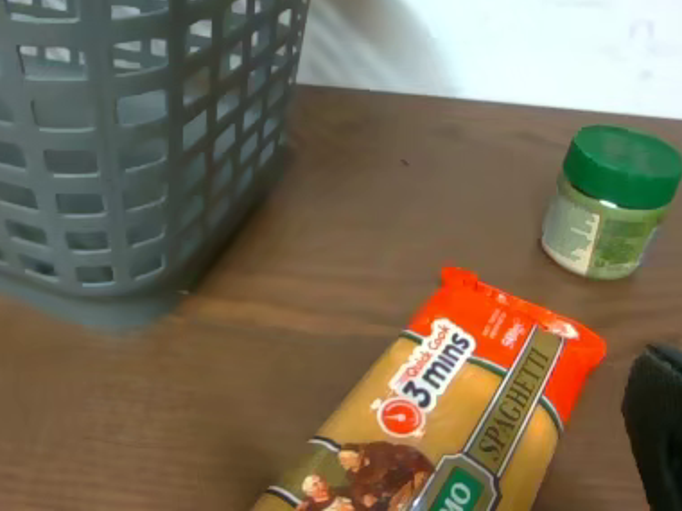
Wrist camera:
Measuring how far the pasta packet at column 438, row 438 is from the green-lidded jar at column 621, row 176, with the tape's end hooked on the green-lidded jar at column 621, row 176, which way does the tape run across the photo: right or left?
Left.
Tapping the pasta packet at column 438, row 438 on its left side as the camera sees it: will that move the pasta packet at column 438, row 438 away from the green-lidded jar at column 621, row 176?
No.
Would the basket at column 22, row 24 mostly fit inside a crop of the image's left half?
Yes.
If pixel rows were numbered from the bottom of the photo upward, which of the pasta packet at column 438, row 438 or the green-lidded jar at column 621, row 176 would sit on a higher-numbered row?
The green-lidded jar.
